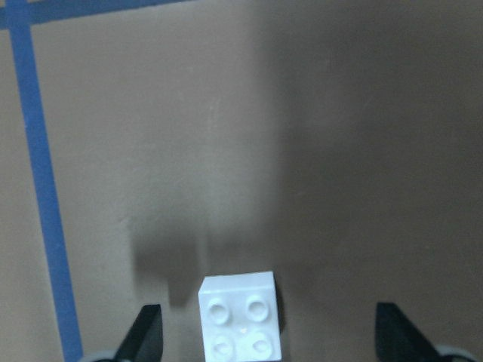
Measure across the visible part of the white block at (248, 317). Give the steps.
True span ≈ 3.2 cm
Edge pixels: (201, 322), (277, 315)
Apparent span = sqrt((277 - 201)^2 + (322 - 315)^2) = 76 px
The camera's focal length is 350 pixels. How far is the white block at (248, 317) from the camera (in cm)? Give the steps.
Distance = focal length * true span / apparent span = 350 * 3.2 / 76 = 14.7 cm
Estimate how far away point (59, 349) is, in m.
0.17
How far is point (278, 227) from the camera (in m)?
0.16
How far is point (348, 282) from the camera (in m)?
0.17
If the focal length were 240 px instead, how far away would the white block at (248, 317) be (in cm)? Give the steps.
Distance = focal length * true span / apparent span = 240 * 3.2 / 76 = 10.1 cm
